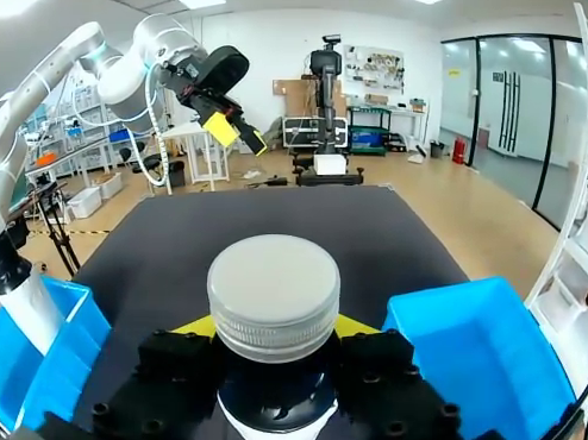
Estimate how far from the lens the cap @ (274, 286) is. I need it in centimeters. The camera is separated from the cap @ (274, 286) by 7.3 centimeters.
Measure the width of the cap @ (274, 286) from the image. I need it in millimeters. A gripper closing on the cap @ (274, 286) needs an opening of about 39 millimeters.
